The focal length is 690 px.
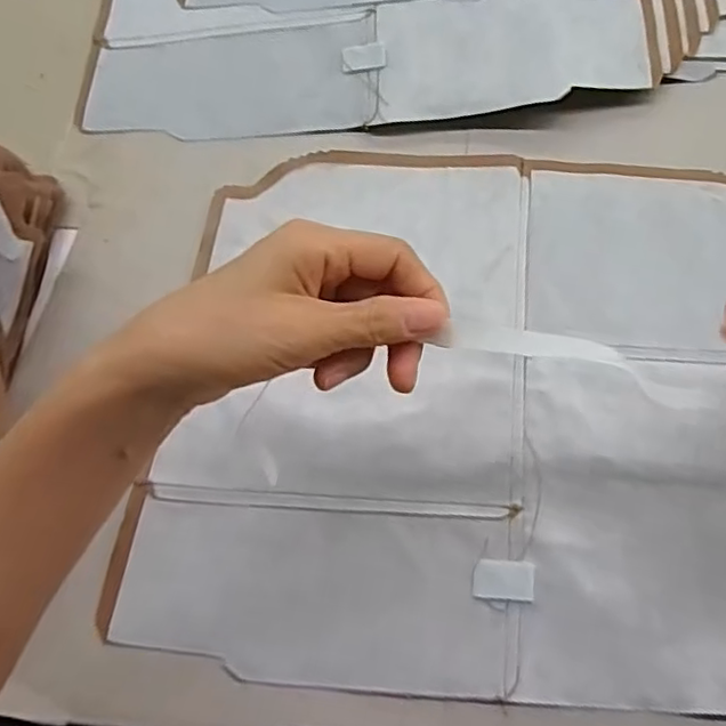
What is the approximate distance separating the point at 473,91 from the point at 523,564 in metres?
0.309

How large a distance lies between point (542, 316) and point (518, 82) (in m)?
0.171

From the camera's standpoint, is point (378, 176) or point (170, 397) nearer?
point (170, 397)

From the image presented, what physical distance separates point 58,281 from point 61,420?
251 mm

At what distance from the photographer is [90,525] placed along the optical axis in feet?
1.068

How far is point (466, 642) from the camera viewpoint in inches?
15.18

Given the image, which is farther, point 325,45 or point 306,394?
point 325,45

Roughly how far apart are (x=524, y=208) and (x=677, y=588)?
0.801ft

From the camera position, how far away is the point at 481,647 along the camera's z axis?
38.2 centimetres

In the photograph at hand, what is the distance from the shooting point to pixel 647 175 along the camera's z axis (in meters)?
0.441

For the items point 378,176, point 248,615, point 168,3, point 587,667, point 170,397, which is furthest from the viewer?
point 168,3

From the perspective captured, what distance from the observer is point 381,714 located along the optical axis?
1.261 ft

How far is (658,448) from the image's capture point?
394mm

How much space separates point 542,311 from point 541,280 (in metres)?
0.021

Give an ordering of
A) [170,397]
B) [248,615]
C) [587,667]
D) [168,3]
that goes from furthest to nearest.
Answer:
1. [168,3]
2. [248,615]
3. [587,667]
4. [170,397]

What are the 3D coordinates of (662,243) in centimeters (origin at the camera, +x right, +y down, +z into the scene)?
(20.1, -7.9, 42.8)

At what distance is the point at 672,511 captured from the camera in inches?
15.15

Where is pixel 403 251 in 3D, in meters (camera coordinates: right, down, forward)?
(0.020, -0.049, 0.293)

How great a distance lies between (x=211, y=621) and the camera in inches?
16.42

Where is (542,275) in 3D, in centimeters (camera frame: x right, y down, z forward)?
(11.9, -5.8, 43.2)

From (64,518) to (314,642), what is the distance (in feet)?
0.533

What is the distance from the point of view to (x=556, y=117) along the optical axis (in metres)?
0.450
